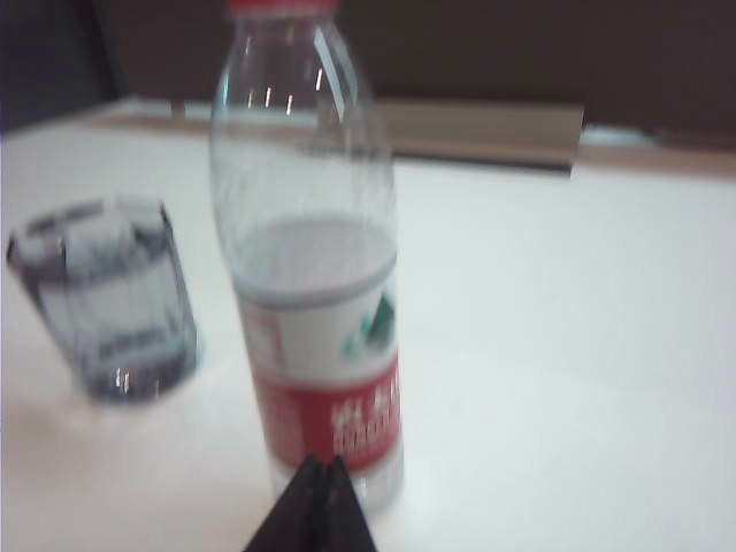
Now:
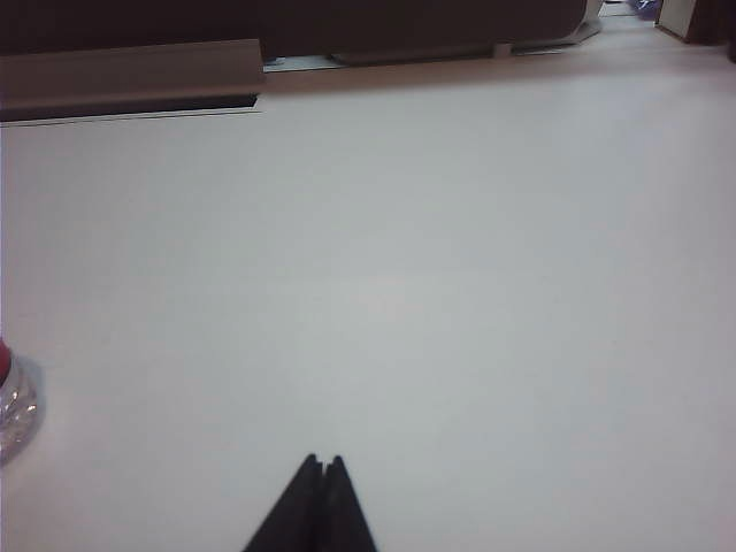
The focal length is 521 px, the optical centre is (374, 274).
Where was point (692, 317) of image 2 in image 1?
out of view
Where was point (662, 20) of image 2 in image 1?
out of view
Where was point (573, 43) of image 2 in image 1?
out of view
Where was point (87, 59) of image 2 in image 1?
[413, 108]
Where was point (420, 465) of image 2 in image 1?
out of view
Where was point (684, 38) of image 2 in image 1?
out of view
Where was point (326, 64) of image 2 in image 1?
[647, 142]
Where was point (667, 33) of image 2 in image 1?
out of view
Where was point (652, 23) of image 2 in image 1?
out of view
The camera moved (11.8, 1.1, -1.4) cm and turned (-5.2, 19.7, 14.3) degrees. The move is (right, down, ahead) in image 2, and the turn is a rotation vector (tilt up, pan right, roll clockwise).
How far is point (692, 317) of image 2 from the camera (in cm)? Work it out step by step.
Same point in image 1: out of view, so can't triangulate
Estimated depth ≈ 29.7 cm
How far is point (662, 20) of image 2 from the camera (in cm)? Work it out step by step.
Same point in image 1: out of view, so can't triangulate
Estimated depth ≈ 79.8 cm
